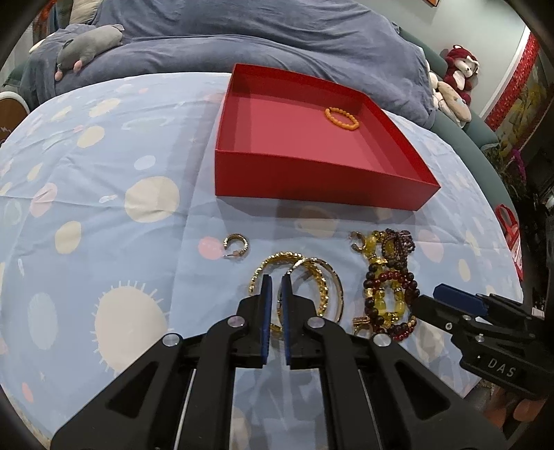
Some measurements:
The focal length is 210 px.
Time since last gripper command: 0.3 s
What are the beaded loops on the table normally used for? Wearing as jewellery
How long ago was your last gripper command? My last gripper command was 0.3 s ago.
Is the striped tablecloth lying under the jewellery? The tablecloth under the jewellery has polka dots, not stripes.
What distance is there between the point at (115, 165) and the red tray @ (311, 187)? Approx. 0.198 meters
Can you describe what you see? A black gripper reaches over a polka-dot tablecloth with bangles, beaded jewellery and a red open box on it, while a draped sofa and soft toys are visible behind.
